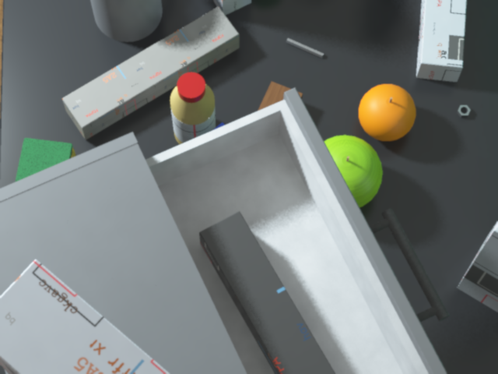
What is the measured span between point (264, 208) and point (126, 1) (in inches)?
12.86

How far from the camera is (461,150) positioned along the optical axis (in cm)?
139.3

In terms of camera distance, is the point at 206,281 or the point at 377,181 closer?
the point at 206,281

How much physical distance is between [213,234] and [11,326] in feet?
1.312

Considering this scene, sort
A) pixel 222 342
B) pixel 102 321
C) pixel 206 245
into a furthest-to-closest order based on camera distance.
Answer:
pixel 206 245
pixel 222 342
pixel 102 321

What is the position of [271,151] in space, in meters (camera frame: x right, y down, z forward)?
(0.023, -0.035, 1.186)

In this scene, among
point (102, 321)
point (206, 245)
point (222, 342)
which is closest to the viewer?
point (102, 321)

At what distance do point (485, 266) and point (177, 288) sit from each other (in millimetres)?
355

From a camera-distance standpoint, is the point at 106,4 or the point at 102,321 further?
the point at 106,4

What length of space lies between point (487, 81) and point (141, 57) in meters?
0.407

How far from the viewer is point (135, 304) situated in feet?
3.429

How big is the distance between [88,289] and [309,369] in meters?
0.208

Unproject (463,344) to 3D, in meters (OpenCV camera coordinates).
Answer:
(0.233, 0.172, 1.316)

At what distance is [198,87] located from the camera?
1279mm

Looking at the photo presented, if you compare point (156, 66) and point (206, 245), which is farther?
point (156, 66)

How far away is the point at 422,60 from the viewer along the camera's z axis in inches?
54.63

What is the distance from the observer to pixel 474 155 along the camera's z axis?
4.565 ft

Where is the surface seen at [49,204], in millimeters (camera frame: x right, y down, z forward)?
(-178, 16, 1075)

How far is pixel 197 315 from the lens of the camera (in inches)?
41.02

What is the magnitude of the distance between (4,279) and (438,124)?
1.900 ft

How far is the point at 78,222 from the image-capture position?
3.510 feet

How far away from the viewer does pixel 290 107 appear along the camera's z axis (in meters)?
1.130

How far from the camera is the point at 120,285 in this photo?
1.051 metres
